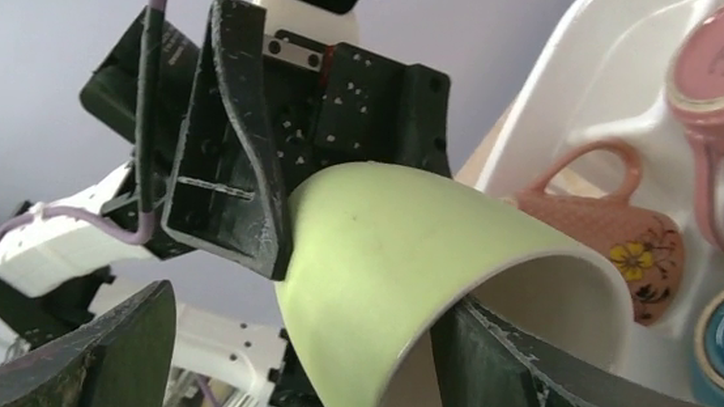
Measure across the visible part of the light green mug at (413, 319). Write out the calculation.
Actual span ≈ 6.9 cm
Edge pixels: (325, 406), (522, 212)
Span in the image = √((522 - 325)² + (406 - 212)²) = 276 px
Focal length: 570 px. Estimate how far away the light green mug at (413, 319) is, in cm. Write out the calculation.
Depth = focal length · actual span / span in the image = 570 · 6.9 / 276 = 14.2 cm
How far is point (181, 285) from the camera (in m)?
0.891
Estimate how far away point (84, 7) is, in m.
0.707
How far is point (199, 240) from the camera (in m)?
0.215
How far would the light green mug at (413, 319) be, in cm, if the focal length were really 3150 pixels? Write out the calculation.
Depth = focal length · actual span / span in the image = 3150 · 6.9 / 276 = 78.8 cm
